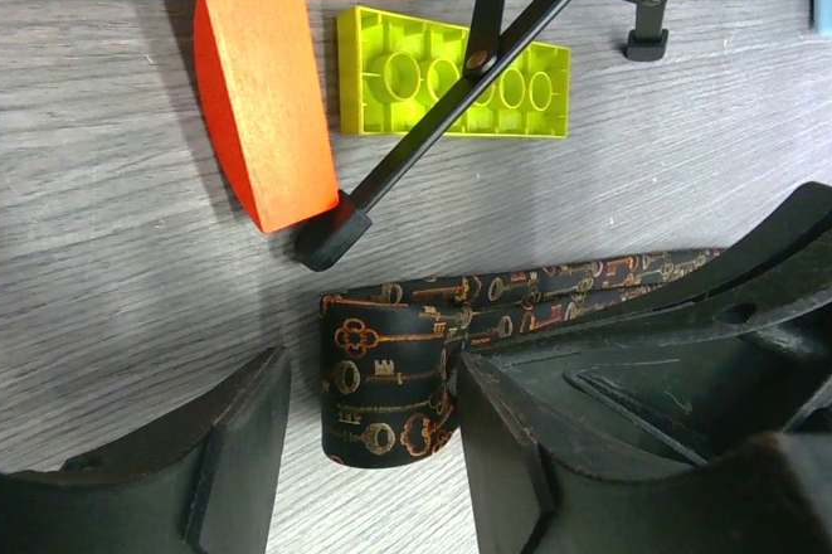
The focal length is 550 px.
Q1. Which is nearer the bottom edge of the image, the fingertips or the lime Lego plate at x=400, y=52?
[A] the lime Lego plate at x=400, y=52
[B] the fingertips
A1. [B]

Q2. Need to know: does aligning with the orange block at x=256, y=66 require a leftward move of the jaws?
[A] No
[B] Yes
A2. [B]

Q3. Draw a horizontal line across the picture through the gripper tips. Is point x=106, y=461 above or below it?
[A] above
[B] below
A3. [B]

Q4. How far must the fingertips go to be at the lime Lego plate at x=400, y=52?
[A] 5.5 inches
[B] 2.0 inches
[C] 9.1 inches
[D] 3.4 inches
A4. [D]

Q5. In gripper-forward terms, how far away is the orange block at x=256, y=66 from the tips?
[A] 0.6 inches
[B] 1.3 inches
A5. [B]

